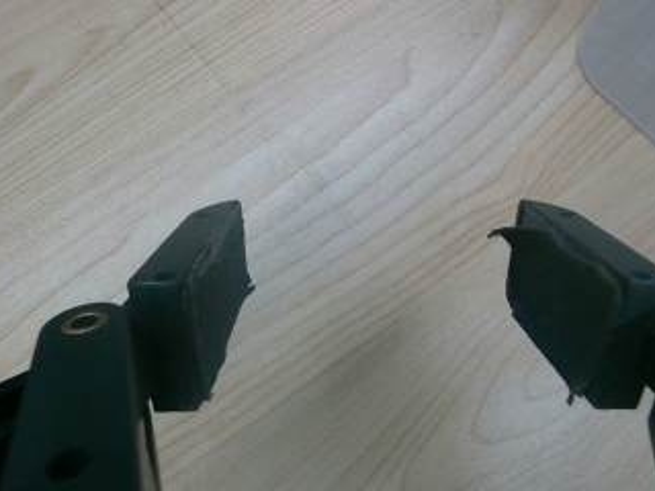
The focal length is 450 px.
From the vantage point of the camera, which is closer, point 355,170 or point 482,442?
point 482,442

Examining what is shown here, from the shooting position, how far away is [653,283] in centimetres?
6.9

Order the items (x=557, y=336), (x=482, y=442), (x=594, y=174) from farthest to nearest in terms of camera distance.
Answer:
(x=594, y=174) → (x=482, y=442) → (x=557, y=336)

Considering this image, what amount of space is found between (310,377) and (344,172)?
0.078 metres

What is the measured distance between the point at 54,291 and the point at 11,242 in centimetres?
2.9

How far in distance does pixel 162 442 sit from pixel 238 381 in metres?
0.031

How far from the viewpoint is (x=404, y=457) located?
14.2 cm

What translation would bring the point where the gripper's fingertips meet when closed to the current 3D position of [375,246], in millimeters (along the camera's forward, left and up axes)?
(56, -8, -5)

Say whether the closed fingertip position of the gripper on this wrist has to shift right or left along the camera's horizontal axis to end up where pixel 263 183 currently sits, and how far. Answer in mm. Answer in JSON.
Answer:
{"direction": "left", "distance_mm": 35}

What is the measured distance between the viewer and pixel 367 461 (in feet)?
0.468

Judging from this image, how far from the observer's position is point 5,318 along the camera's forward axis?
0.554ft

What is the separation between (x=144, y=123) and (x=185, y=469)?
13.5cm

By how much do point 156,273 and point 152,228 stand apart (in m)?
0.106

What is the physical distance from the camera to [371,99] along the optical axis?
183 millimetres

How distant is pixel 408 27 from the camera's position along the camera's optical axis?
192 mm

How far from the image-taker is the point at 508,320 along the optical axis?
0.151 metres

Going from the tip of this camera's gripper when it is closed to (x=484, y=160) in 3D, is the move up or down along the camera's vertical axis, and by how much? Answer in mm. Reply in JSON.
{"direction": "up", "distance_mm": 29}

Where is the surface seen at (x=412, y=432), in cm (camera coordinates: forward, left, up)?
(14.4, -2.8, -6.1)

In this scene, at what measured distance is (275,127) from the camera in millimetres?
183

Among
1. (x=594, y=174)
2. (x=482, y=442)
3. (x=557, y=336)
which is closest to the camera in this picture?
(x=557, y=336)

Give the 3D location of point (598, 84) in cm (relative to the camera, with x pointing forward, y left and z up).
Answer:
(17.5, -11.1, 6.6)

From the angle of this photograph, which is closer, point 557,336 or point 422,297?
point 557,336

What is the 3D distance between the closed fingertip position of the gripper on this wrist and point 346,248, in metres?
0.058

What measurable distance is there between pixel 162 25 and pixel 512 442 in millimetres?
222

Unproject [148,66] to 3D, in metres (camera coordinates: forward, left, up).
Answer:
(0.199, 0.079, 0.079)

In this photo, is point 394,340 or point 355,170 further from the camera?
point 355,170

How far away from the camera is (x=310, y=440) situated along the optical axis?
146 mm
